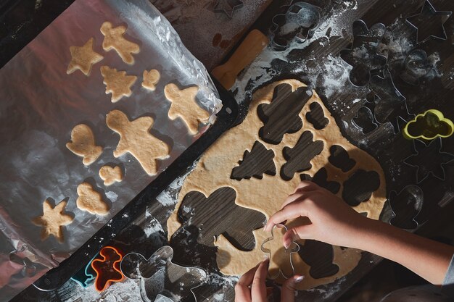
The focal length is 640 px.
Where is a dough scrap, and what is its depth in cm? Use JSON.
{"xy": [276, 186], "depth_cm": 106.8}
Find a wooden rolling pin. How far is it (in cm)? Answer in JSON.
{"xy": [241, 58], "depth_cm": 105.7}
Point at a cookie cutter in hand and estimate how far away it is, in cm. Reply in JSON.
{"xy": [286, 250], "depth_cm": 107.0}
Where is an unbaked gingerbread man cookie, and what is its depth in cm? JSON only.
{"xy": [137, 140], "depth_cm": 103.5}
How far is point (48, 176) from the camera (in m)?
1.030
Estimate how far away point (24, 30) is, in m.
1.014
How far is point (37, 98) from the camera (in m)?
1.027
